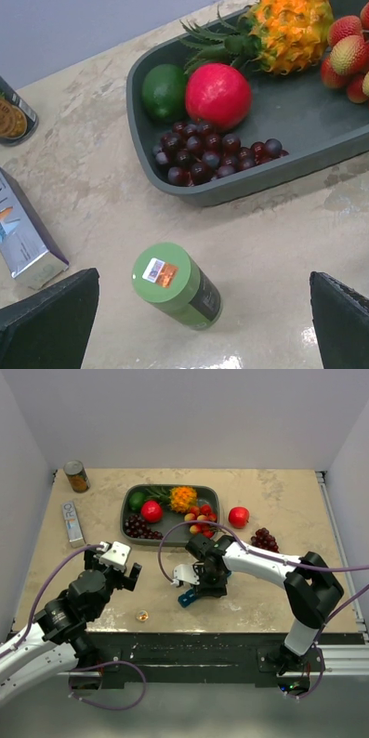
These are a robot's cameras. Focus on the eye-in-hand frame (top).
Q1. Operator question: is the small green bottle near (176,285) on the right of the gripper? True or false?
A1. False.

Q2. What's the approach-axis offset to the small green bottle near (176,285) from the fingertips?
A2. Moving straight along its axis, the tool tip reaches the level of the small green bottle near (176,285) after 6.3 cm.

